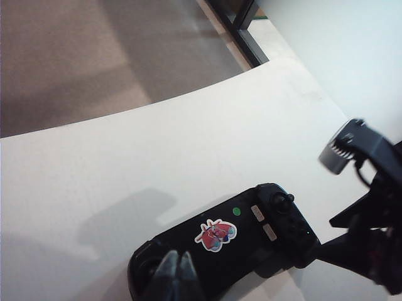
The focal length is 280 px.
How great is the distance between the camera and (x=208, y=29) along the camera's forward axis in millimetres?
1758

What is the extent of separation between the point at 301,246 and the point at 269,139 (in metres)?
0.185

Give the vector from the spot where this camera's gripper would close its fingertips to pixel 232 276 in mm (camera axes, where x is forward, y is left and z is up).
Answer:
(199, -36, -91)

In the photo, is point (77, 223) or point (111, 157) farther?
point (111, 157)

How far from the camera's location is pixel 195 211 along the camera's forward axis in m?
0.353

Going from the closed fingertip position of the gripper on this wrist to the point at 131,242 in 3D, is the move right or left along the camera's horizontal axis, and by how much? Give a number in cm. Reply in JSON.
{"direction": "left", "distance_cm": 7.1}

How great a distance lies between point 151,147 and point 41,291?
19.3cm

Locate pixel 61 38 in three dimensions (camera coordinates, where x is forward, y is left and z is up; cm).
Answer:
(133.4, 67.2, 52.9)

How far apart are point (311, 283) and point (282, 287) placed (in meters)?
0.043

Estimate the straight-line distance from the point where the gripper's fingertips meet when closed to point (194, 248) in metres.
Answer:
0.212

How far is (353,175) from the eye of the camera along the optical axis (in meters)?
0.484

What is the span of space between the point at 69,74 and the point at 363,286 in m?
1.290

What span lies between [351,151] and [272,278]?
0.616 ft

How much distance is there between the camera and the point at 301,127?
1.637 ft

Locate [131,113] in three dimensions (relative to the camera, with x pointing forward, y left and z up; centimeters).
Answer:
(39.0, 10.3, 5.2)

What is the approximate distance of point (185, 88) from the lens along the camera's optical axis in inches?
56.93

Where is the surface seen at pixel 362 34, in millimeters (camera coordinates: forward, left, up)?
(1157, -632, 475)

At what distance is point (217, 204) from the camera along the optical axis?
1.107ft

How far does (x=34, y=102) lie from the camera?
1.134 meters

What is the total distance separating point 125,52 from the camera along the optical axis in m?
1.426

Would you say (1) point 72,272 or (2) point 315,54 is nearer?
(1) point 72,272

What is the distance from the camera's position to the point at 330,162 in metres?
0.258

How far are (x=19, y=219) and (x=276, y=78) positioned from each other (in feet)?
1.508

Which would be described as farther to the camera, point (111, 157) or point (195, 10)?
point (195, 10)

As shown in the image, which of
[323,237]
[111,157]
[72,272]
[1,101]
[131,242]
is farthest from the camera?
[1,101]

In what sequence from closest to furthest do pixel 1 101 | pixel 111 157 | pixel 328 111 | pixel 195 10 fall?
pixel 111 157 < pixel 328 111 < pixel 1 101 < pixel 195 10

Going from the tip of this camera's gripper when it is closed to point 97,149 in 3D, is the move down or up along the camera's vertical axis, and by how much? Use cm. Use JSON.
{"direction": "up", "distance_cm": 3.9}
